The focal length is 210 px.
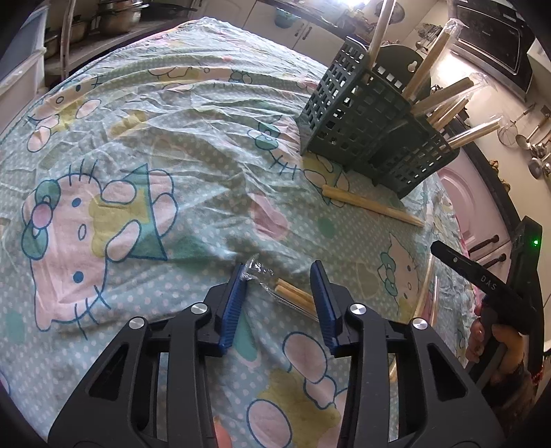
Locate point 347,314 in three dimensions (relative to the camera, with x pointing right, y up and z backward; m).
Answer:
(0.029, -0.037, -0.075)

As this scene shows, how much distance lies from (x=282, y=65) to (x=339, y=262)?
38.0cm

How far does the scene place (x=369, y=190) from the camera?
0.23 metres

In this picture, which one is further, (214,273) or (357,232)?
(357,232)

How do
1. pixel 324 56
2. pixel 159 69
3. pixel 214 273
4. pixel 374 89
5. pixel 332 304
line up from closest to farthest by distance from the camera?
pixel 332 304 < pixel 214 273 < pixel 374 89 < pixel 159 69 < pixel 324 56

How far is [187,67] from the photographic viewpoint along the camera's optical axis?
0.20 m

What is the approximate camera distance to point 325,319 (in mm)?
81

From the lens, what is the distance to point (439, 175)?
1.813ft

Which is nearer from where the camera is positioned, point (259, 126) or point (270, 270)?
point (270, 270)

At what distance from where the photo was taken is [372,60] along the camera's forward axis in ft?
0.39

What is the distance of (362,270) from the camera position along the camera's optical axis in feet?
0.53

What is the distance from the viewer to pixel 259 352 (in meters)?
0.10

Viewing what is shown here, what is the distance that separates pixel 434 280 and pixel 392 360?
0.475ft

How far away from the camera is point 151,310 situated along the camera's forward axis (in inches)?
3.34

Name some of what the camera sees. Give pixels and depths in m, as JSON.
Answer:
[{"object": "dark green slotted utensil holder", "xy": [364, 127], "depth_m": 0.178}, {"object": "Hello Kitty cloth", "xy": [137, 155], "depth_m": 0.121}]

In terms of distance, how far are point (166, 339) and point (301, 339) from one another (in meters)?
0.08

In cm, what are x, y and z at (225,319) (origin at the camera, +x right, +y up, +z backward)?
(-1.9, -3.8, -7.4)

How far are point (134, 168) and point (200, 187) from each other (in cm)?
4.9
